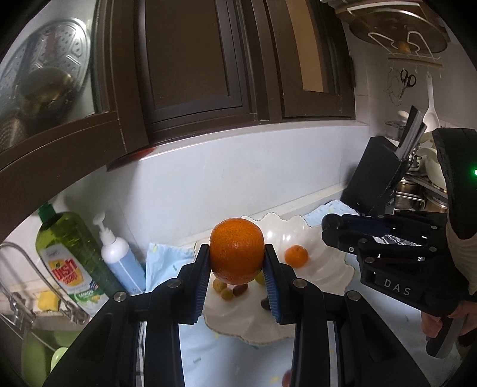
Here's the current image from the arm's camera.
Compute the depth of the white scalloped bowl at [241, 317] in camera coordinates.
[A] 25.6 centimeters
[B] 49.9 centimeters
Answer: [A]
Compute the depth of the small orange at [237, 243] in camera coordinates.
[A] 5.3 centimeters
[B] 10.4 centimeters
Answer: [B]
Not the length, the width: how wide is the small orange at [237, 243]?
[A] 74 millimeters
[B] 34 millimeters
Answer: [B]
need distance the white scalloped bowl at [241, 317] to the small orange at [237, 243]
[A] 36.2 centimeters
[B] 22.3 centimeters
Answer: [B]
